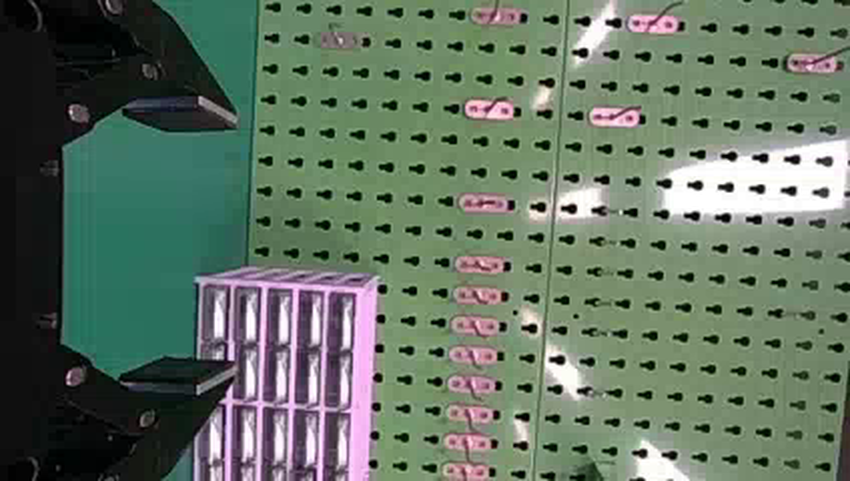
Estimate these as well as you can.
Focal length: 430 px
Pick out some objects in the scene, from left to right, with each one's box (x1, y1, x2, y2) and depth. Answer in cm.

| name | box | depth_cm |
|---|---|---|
| purple storage drawer cabinet | [194, 267, 379, 481] | 56.9 |
| green metal pegboard | [251, 0, 850, 481] | 69.6 |
| pink pegboard hook | [319, 24, 363, 50] | 69.5 |
| pink pegboard hook | [443, 433, 491, 453] | 71.9 |
| pink pegboard hook | [447, 405, 495, 425] | 71.8 |
| pink pegboard hook | [447, 375, 497, 399] | 71.4 |
| pink pegboard hook | [449, 347, 499, 367] | 71.3 |
| pink pegboard hook | [451, 317, 499, 339] | 71.1 |
| pink pegboard hook | [453, 287, 505, 305] | 70.9 |
| pink pegboard hook | [455, 257, 507, 275] | 70.8 |
| pink pegboard hook | [459, 194, 513, 214] | 70.5 |
| pink pegboard hook | [465, 98, 515, 120] | 69.3 |
| pink pegboard hook | [589, 106, 642, 128] | 69.1 |
| pink pegboard hook | [627, 14, 682, 36] | 68.1 |
| pink pegboard hook | [786, 48, 850, 74] | 67.8 |

